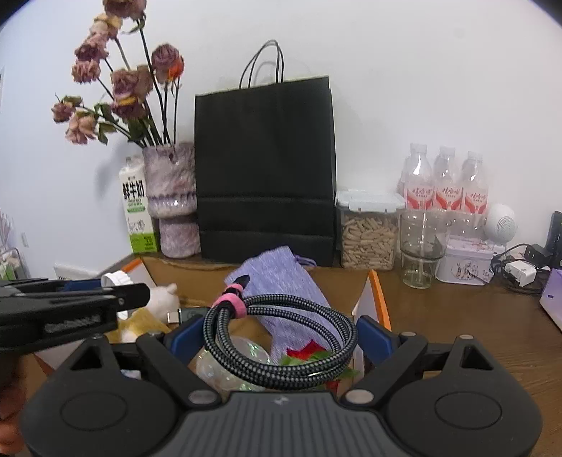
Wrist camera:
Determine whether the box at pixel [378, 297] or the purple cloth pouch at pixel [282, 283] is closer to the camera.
Pretty sure it's the box.
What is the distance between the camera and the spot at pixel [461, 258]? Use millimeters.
371 mm, roughly.
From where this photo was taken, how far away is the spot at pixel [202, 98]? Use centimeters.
It's 44.0 cm away.
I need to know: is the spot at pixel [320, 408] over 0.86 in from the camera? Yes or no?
Yes
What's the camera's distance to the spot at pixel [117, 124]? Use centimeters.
It's roughly 47.6 cm from the lens.
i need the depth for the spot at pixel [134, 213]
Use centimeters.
About 55.9 cm from the camera.
